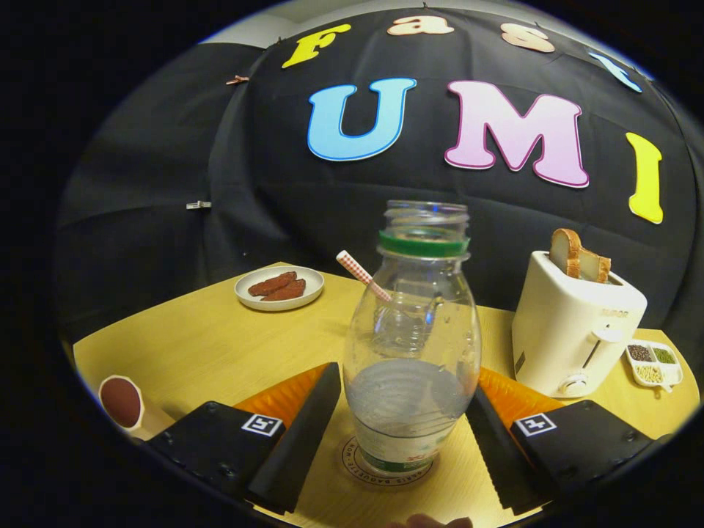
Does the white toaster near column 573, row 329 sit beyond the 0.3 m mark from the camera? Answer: nope
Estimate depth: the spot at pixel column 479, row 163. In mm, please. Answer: Estimated at 433 mm.
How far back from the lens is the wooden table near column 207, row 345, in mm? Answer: About 334 mm.
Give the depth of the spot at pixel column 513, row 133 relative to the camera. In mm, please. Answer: About 369 mm.
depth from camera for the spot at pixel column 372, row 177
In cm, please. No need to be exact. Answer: The spot at pixel column 372, row 177 sits about 58 cm away.
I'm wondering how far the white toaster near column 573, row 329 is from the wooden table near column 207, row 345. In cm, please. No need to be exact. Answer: Around 50 cm.
